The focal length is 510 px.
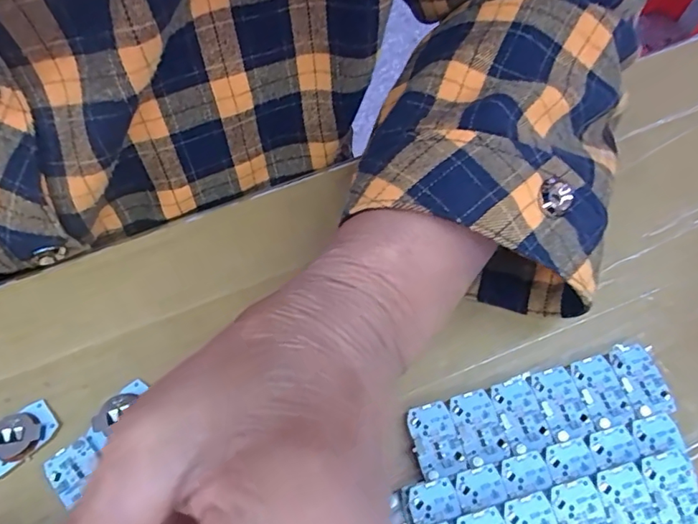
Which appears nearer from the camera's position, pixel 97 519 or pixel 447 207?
pixel 97 519

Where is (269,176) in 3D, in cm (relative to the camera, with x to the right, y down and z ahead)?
(-4.2, -4.5, 27.0)

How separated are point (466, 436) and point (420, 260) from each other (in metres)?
0.080

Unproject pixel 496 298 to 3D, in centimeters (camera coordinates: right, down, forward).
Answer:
(6.7, 1.7, 22.9)

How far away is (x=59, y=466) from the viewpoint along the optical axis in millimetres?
199

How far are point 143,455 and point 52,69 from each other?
15.1 centimetres

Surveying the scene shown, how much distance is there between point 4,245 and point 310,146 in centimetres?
14.1

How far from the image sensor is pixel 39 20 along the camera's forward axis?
0.180 meters

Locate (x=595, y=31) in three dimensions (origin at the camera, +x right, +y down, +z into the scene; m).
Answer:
(0.103, -0.096, 0.207)

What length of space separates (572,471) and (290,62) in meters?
0.206

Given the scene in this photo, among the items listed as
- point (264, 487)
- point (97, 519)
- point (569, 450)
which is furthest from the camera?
point (569, 450)

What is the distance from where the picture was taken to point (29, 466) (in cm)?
20.4

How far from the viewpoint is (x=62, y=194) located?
21.3 centimetres

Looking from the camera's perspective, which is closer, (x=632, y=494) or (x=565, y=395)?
(x=632, y=494)

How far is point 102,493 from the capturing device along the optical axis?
0.122 m

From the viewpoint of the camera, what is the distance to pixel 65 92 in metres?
0.199

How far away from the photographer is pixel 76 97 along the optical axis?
19.8cm

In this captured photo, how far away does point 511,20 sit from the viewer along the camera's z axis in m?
0.207

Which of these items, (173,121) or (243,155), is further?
(243,155)

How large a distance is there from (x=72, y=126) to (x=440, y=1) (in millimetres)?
171

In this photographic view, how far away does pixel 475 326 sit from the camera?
22.5cm

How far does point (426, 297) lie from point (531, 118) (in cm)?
8.5

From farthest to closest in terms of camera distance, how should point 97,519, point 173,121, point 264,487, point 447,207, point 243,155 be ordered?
point 243,155 → point 173,121 → point 447,207 → point 97,519 → point 264,487
